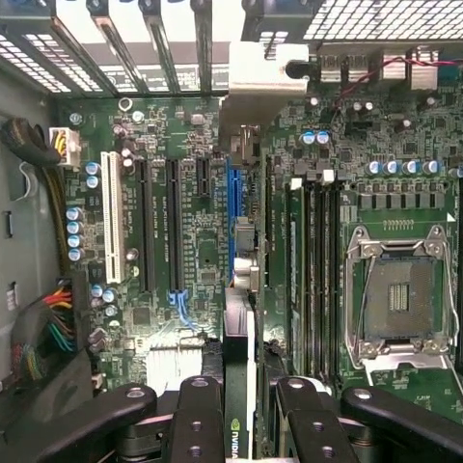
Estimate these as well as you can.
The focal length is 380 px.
How wide is the CPU socket where the fingers would close on it in mm? A rough figure will do. Just the number. 79
From this vantage point, how far off is the CPU socket in mm? A rough figure will do. Just the number. 270
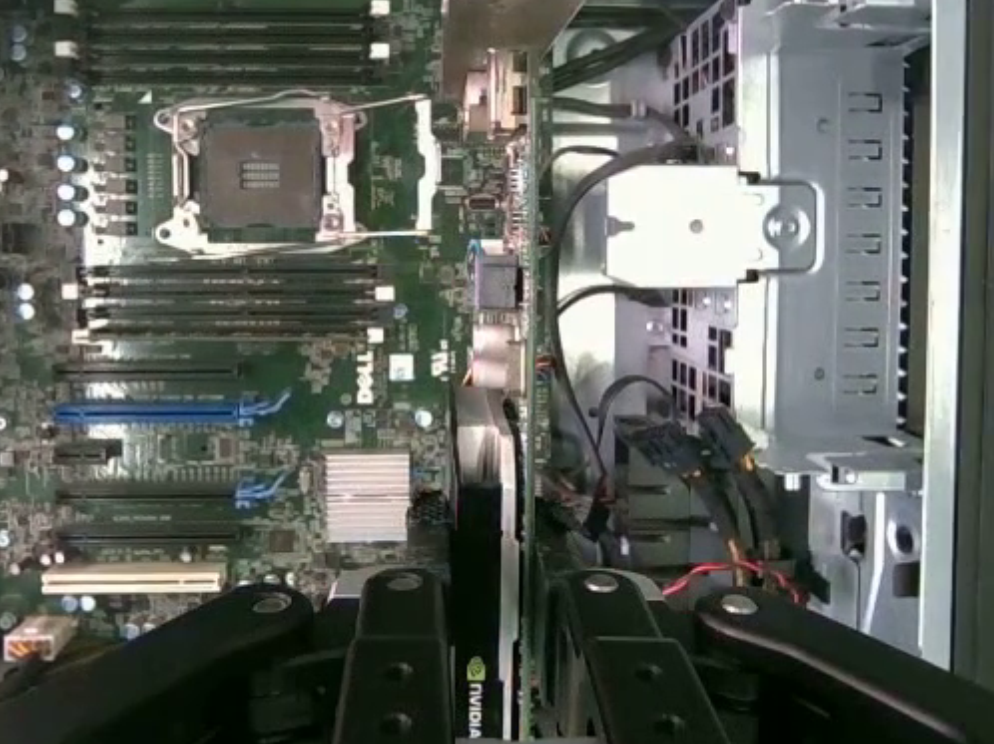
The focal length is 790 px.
How wide is the processor chip at (x=258, y=170) where the fingers would close on it in mm? A rough figure will do. Just the number. 58
From this vantage point, how far off is the processor chip at (x=258, y=170) in mm? A rough figure will do. Just the number. 384
